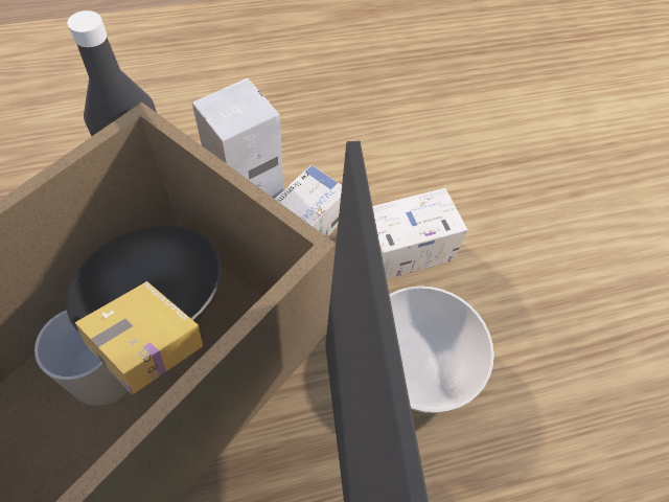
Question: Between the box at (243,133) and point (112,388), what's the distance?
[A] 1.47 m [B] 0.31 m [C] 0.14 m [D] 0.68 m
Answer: B

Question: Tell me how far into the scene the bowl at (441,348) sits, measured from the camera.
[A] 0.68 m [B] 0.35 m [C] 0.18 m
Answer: A

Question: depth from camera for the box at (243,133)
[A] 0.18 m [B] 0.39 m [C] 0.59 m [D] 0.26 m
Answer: C

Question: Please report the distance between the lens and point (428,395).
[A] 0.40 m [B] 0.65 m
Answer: B

